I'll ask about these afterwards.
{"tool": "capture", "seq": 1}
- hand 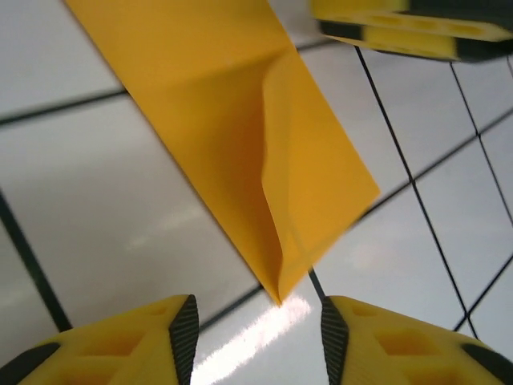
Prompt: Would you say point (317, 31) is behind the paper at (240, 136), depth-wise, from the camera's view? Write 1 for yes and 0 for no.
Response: 1

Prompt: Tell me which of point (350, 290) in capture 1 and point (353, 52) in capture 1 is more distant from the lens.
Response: Point (353, 52) in capture 1 is the farther one.

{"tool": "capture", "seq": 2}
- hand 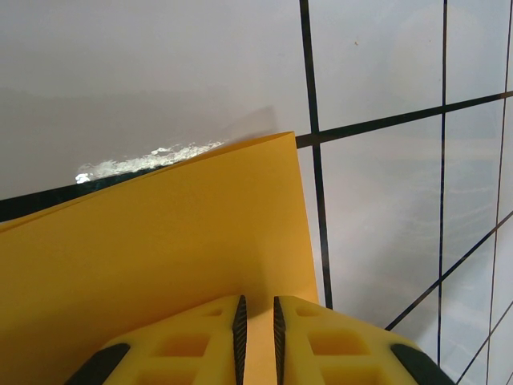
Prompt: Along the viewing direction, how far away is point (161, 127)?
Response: It's about 7.4 cm away.

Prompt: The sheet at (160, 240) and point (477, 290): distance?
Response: 25.5 cm or so.

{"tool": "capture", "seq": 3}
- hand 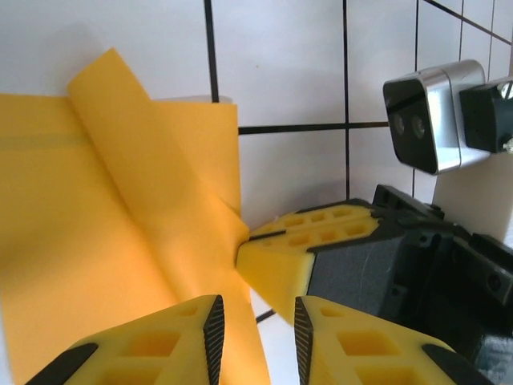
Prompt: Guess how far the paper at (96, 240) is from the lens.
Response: I'd say 11.4 cm.

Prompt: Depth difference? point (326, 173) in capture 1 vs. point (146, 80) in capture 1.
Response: Roughly 4.0 cm farther from the camera.

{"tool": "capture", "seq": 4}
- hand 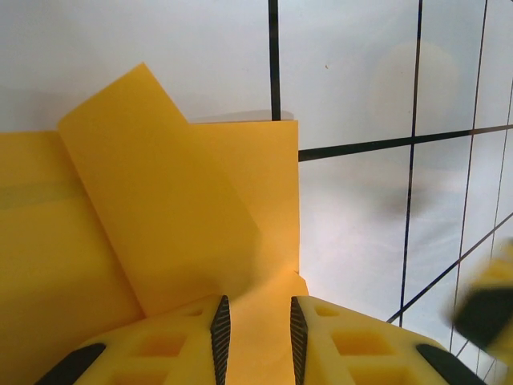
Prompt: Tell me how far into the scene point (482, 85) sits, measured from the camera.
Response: Estimated at 22.9 cm.

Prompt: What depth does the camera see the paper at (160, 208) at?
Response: It's roughly 7.5 cm from the lens.

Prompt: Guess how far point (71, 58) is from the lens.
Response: Estimated at 6.2 cm.

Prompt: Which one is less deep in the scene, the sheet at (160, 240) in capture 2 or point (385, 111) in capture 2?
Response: The sheet at (160, 240) in capture 2 sits closer.

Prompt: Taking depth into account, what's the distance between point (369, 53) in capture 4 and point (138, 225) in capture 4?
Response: That's roughly 11.4 cm.

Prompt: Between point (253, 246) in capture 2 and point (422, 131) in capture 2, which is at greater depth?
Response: Looks like point (422, 131) in capture 2.

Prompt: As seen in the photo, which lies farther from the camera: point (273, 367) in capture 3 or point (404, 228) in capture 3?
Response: Point (273, 367) in capture 3 lies farther out.

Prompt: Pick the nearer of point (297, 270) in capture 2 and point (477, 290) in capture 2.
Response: The closer one is point (297, 270) in capture 2.

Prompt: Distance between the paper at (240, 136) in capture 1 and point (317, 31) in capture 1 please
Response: It's about 8.8 cm.

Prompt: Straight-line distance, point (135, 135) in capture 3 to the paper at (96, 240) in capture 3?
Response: Roughly 4.1 cm in a straight line.

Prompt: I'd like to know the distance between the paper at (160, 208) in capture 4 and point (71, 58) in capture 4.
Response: Roughly 3.6 cm.

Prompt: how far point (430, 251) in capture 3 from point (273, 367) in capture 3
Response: Close to 11.2 cm.

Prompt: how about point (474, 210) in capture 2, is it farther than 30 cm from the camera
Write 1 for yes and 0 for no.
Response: 0

